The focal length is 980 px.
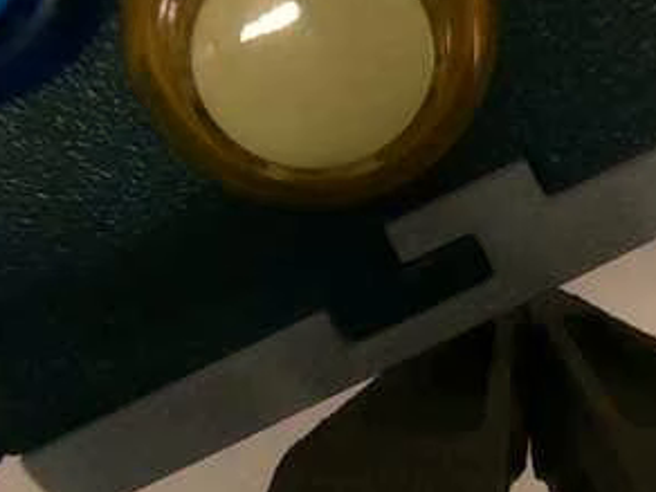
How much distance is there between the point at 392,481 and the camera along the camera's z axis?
0.083 m

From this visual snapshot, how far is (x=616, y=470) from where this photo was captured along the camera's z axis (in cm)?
8.5

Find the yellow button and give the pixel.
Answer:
[315, 50]

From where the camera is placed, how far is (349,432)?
0.303 ft

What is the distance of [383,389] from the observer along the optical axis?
101mm

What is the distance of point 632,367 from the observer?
10.3 cm
